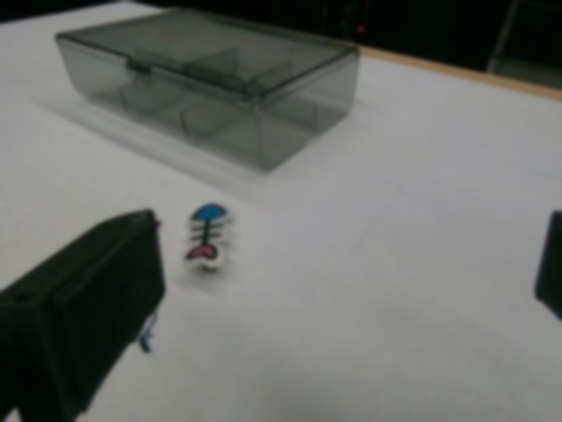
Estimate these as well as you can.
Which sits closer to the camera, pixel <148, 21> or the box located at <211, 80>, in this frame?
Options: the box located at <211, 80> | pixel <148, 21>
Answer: the box located at <211, 80>
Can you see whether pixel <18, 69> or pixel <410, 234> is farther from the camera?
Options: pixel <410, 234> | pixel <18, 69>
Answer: pixel <18, 69>
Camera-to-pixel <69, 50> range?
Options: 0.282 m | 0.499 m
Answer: 0.282 m
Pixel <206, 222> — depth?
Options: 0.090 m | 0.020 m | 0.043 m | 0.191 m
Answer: 0.191 m
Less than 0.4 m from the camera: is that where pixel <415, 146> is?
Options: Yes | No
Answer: Yes
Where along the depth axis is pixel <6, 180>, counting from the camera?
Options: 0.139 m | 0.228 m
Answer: 0.228 m
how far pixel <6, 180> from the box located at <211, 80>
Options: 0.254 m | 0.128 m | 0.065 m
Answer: 0.128 m
